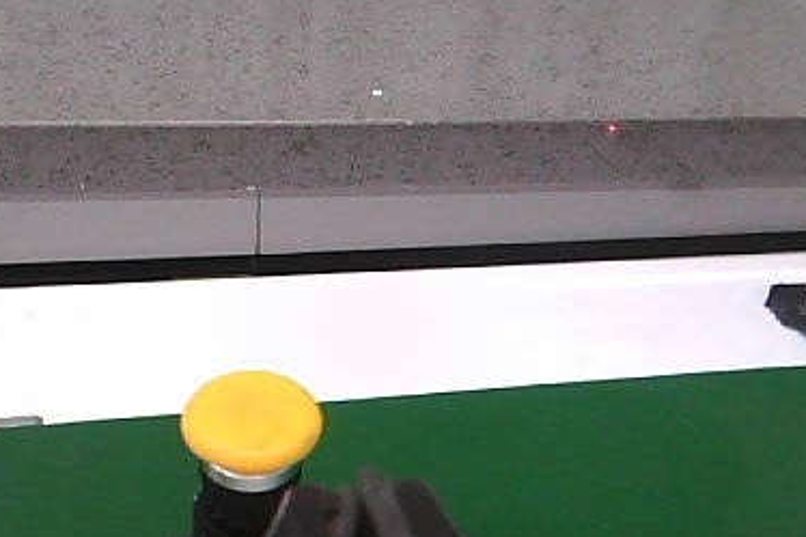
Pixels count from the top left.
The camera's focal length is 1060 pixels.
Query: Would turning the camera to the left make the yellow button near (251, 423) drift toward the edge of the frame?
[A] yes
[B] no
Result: [B]
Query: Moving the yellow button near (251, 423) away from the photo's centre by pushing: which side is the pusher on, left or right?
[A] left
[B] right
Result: [B]
